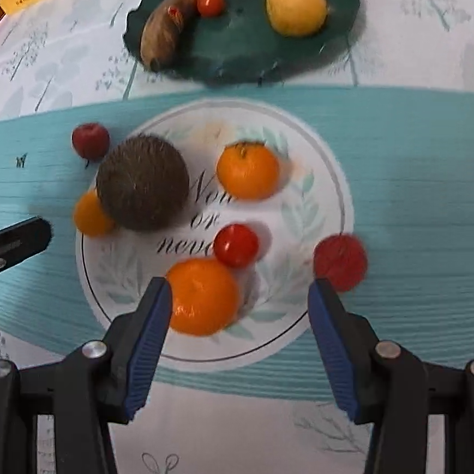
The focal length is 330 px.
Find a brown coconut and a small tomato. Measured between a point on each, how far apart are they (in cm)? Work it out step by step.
Brown coconut: at (143, 183), depth ≈ 19.0 cm
Small tomato: at (236, 244), depth ≈ 19.4 cm
Difference in the image plane ≈ 6.5 cm
Depth difference = 19.4 - 19.0 = 0.4 cm
Straight-line distance = sqrt(difference in the image plane^2 + depth difference^2) = sqrt(6.5^2 + 0.4^2) = 6.5 cm
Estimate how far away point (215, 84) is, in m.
0.279
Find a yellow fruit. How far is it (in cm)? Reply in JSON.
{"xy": [294, 7], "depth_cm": 24.3}
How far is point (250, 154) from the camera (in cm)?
20.3
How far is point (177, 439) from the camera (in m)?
0.168
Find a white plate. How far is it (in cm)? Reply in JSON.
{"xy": [293, 199], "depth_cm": 22.1}
